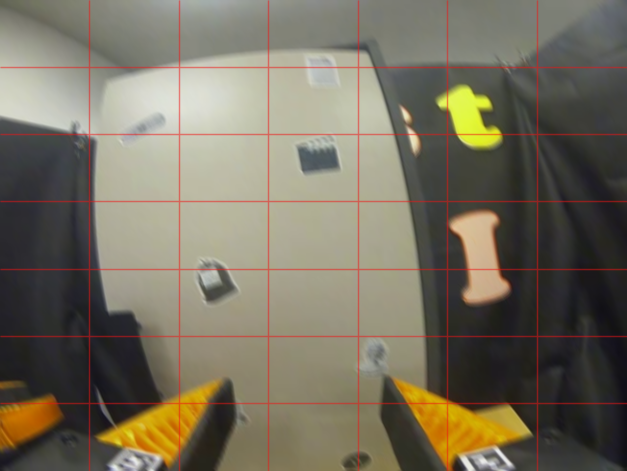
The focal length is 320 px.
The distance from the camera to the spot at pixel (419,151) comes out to 83.5 centimeters.
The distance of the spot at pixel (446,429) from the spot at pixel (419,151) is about 87.0 centimeters.
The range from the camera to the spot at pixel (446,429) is 8.5 centimeters.
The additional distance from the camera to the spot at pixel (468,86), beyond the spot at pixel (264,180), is 53.1 centimeters.
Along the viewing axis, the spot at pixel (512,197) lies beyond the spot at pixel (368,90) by 46.3 centimeters.
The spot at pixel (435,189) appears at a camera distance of 81.6 centimeters.
